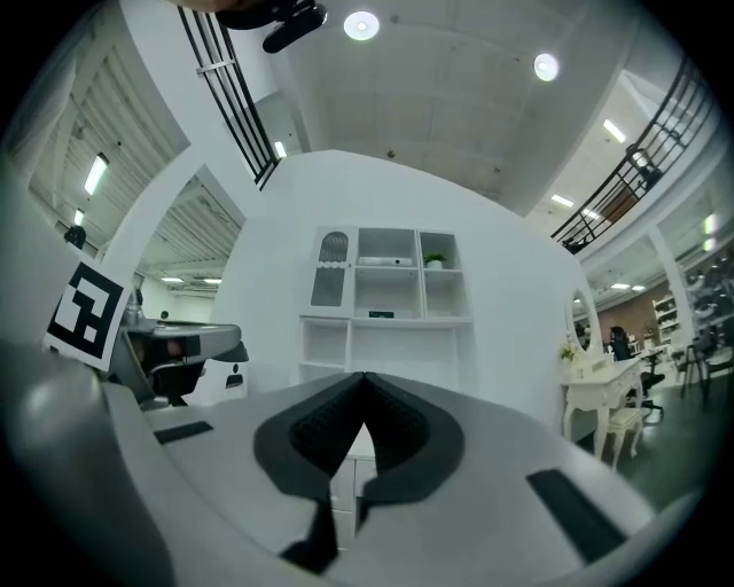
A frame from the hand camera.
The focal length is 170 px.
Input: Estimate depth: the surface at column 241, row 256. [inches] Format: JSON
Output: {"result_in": 56.7}
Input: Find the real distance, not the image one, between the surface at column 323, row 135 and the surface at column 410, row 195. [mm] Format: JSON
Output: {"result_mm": 3302}
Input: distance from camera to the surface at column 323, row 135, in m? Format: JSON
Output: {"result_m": 3.127}
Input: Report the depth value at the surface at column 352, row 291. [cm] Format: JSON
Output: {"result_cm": 96.5}
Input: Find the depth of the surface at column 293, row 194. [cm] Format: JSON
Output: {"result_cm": 174.4}
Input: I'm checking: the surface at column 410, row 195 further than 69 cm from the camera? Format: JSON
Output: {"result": true}
